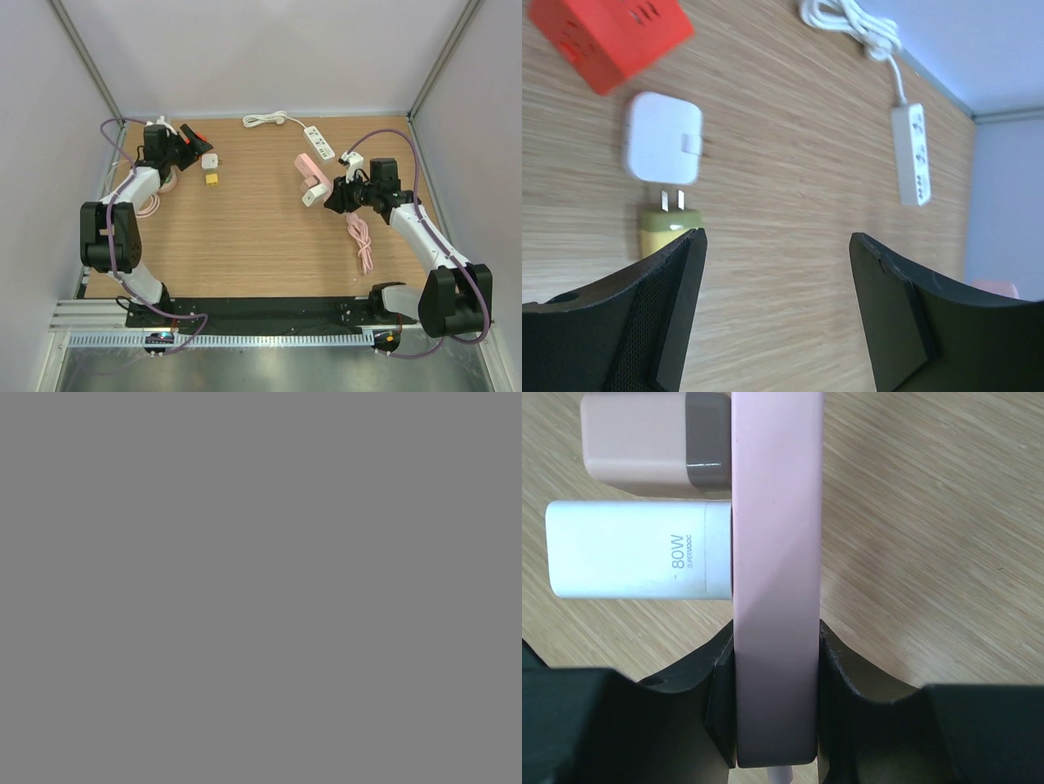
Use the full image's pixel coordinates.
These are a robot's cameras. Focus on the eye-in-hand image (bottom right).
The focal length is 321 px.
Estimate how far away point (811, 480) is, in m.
0.092
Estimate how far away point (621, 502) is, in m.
0.096
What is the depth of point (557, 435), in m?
0.345
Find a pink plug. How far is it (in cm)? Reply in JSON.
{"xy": [652, 442], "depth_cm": 9.0}
